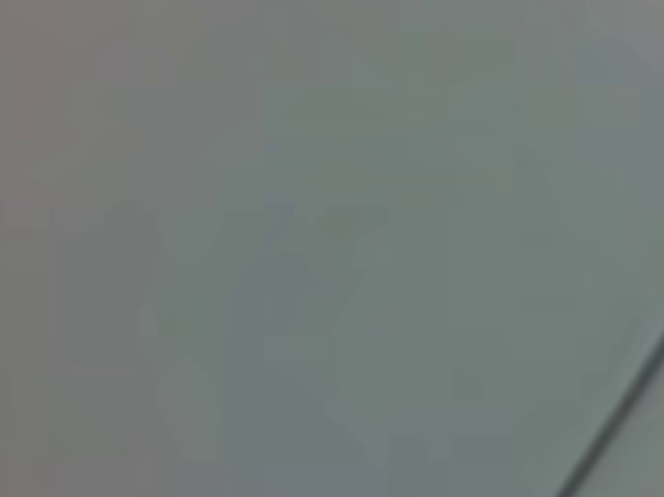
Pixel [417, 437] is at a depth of 441 mm.
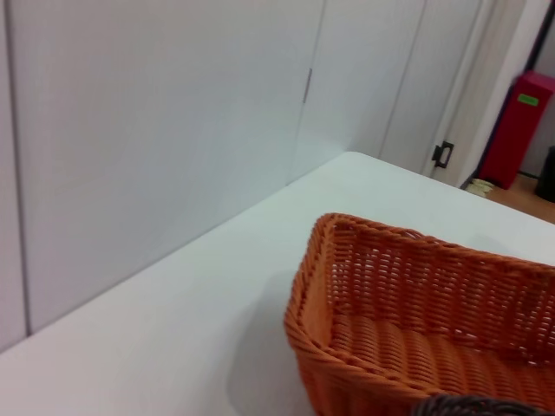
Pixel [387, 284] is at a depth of 501 mm.
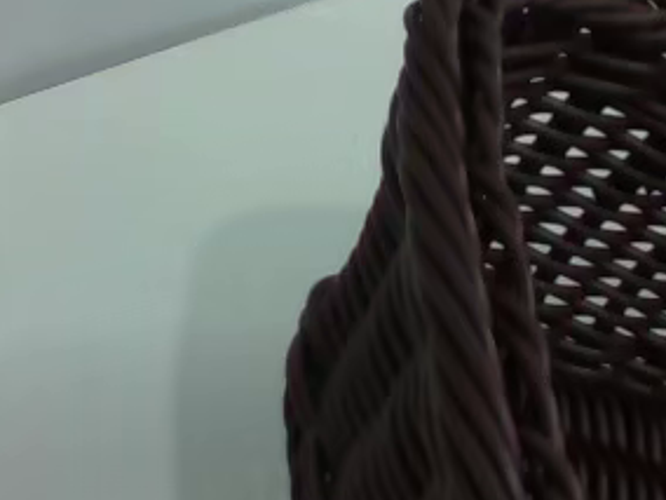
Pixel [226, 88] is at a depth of 468 mm.
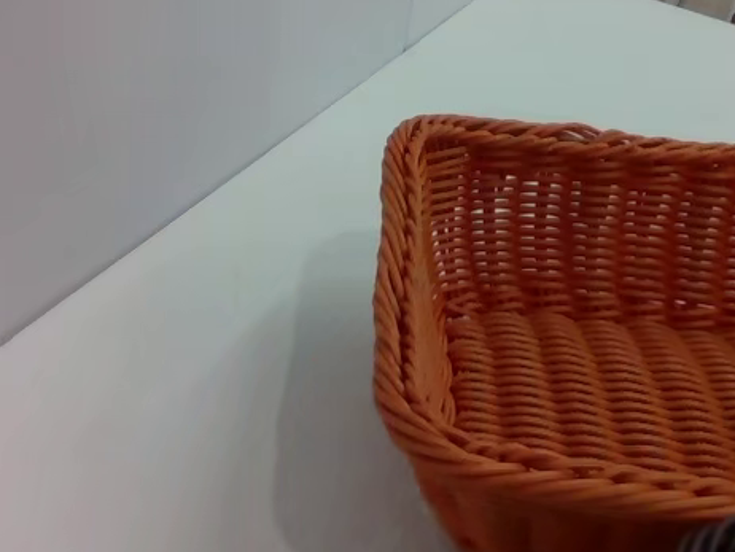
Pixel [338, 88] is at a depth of 617 mm.
